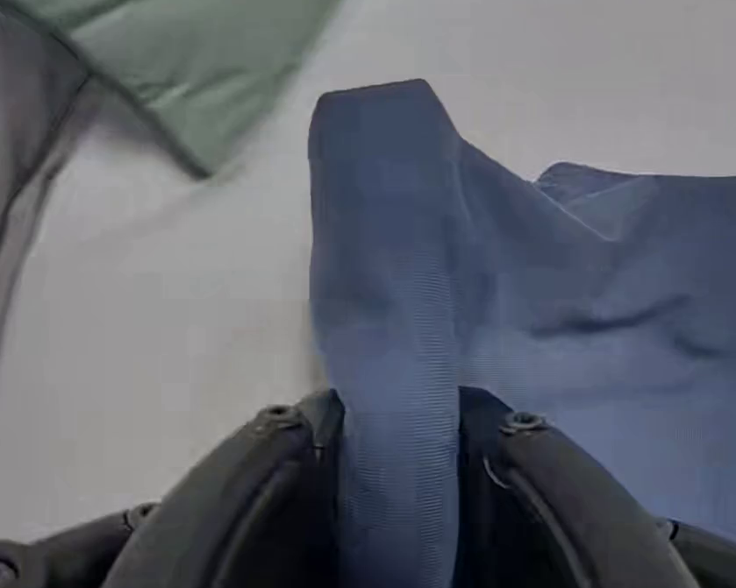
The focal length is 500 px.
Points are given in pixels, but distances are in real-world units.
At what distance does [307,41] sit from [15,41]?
17.9cm

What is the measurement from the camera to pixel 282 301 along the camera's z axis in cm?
22.8

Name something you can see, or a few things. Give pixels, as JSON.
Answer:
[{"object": "blue T-shirt", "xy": [618, 315]}]

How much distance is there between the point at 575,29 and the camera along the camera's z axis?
254 mm

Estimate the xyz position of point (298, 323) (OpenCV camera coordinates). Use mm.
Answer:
(-31, 14, 224)

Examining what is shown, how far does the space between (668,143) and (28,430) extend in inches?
14.59

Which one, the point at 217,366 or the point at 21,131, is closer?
the point at 217,366

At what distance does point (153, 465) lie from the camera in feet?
0.696

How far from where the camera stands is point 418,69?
0.259m

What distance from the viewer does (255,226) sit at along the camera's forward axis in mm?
243

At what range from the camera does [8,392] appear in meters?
0.237

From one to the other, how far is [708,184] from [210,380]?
0.831 feet

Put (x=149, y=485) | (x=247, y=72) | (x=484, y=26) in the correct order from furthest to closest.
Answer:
(x=484, y=26) > (x=247, y=72) > (x=149, y=485)

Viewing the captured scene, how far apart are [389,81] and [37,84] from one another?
8.66 inches

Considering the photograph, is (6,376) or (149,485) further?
(6,376)

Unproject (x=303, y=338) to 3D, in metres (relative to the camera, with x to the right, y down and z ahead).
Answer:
(-0.028, 0.020, 0.221)

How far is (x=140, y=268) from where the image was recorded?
9.69 inches

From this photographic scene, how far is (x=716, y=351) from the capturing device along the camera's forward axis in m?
0.179
